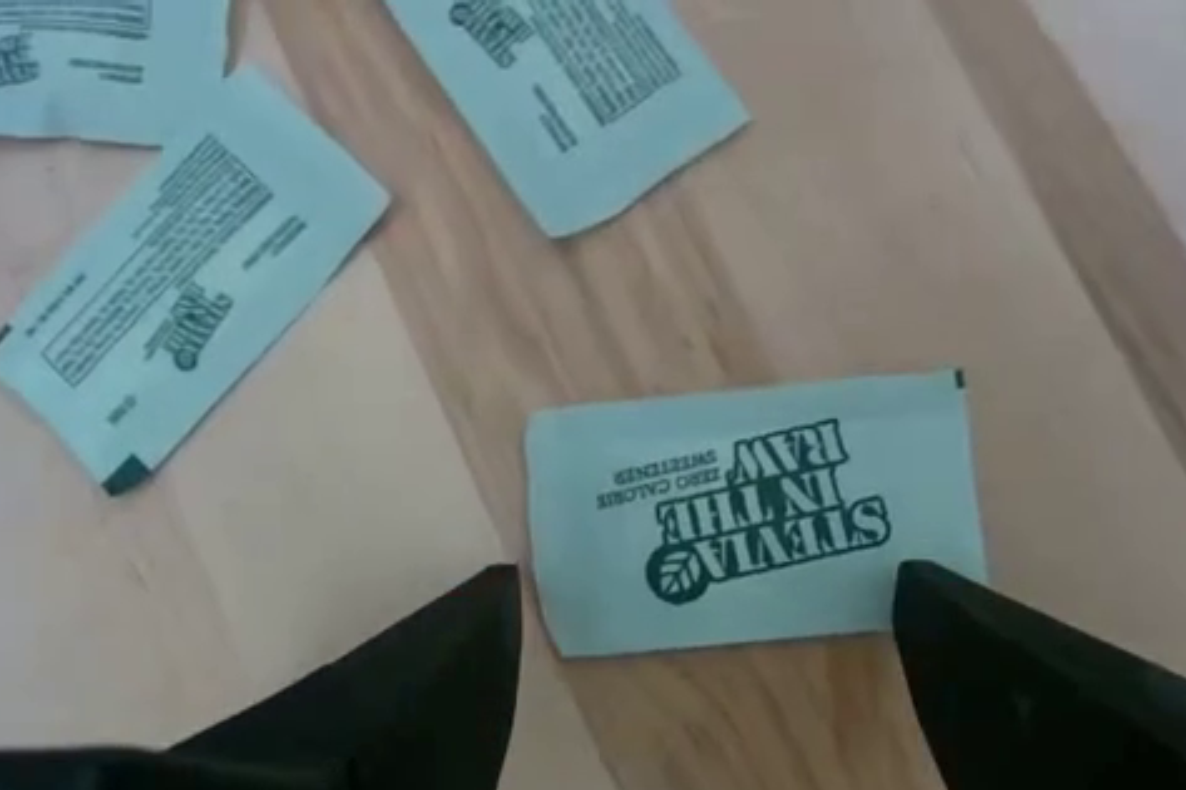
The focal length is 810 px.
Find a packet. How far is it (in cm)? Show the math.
Location: (189, 279)
Edges: (55, 428), (320, 130)
Span in the image = √((320 - 55)² + (428 - 130)²) = 399 px
True span ≈ 6.2 cm
Distance from the camera = focal length · true span / span in the image = 810 · 6.2 / 399 = 12.6 cm
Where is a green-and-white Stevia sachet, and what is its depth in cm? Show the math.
Location: (733, 505)
Edges: (533, 537), (972, 494)
Span in the image = √((972 - 533)² + (537 - 494)²) = 441 px
True span ≈ 6.3 cm
Distance from the camera = focal length · true span / span in the image = 810 · 6.3 / 441 = 11.6 cm
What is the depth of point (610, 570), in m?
0.117
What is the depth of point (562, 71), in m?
0.123
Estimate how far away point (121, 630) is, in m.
0.122
